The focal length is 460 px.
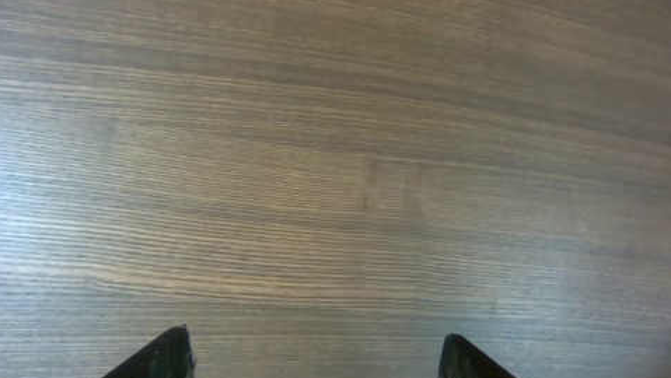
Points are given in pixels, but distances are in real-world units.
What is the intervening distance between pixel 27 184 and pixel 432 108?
0.870ft

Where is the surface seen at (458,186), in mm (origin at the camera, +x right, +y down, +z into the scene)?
(89, -1, 332)

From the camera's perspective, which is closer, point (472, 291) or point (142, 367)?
point (142, 367)

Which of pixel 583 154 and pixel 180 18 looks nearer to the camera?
pixel 180 18

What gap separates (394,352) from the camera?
300 millimetres

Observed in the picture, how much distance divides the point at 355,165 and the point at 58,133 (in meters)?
0.183

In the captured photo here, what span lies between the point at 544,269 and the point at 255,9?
281 mm

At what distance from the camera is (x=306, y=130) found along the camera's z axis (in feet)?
0.996

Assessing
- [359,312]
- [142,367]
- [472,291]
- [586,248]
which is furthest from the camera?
[586,248]

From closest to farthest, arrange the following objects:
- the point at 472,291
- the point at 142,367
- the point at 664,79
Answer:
the point at 142,367 < the point at 472,291 < the point at 664,79

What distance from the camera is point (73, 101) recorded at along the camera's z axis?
0.863 feet

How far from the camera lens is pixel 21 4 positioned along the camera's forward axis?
262 millimetres

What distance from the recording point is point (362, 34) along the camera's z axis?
1.070 feet

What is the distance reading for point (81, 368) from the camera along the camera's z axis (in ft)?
0.805

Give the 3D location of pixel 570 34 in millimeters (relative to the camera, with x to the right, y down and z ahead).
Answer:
(197, -130, 384)

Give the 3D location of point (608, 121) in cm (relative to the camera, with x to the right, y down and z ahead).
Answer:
(22.8, -5.7, 38.3)

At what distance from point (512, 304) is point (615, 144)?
167mm

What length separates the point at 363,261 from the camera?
0.303 m

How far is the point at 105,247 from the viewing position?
25.8 cm

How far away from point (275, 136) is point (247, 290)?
0.100 meters

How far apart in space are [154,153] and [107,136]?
2.9cm

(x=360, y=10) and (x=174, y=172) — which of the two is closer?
(x=174, y=172)

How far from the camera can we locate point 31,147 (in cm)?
25.3
